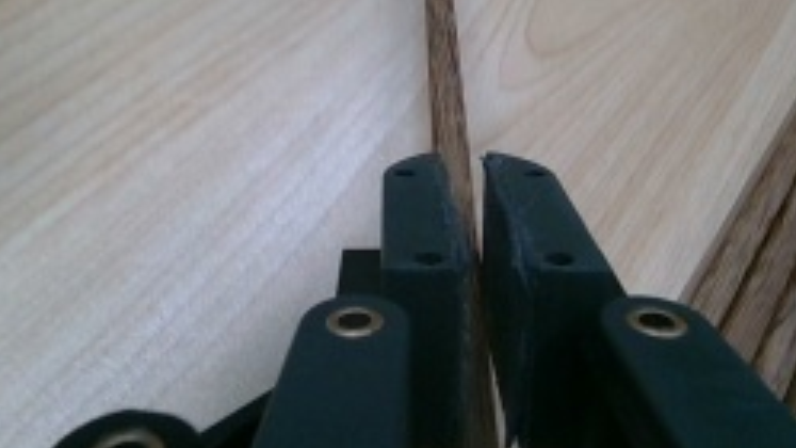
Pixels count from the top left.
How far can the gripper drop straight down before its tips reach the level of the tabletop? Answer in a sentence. To bring its tips level with the tabletop, the hand must descend 2.4 centimeters.
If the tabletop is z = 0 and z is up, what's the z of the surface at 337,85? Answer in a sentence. Measured up from the tabletop, the surface at 337,85 is at 0.0 centimeters.
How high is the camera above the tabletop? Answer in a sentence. The lens's height over the tabletop is 12.0 centimeters.
